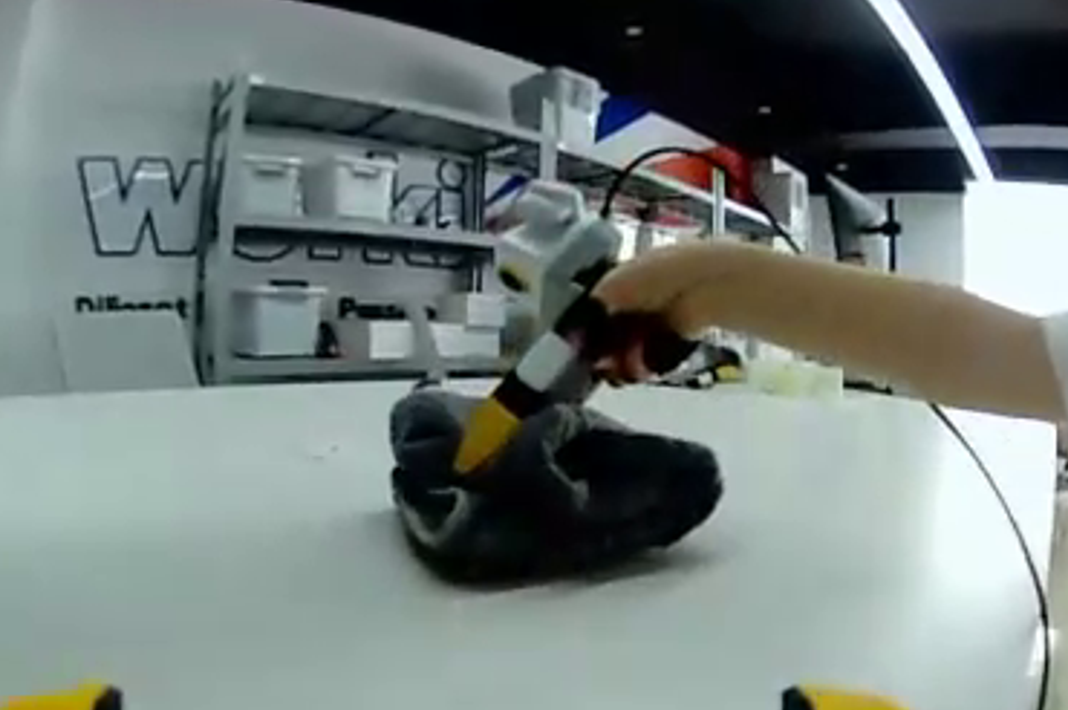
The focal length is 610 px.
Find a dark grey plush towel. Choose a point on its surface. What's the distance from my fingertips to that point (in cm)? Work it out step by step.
Where the fingertips would meet: pixel (473, 658), depth ≈ 12.4 cm
Dark grey plush towel: pixel (587, 492), depth ≈ 34.0 cm
Forward = object depth − fingertip depth = 34.0 − 12.4 = 21.6 cm
Right of the fingertips ≈ 6.0 cm
Down from the fingertips ≈ -1.2 cm
Total distance = √(forward² + right² + down²) = √(21.6² + 6.0² + (-1.2)²) = 22.4 cm
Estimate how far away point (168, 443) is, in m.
0.61
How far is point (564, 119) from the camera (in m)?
3.24
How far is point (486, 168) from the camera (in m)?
3.35
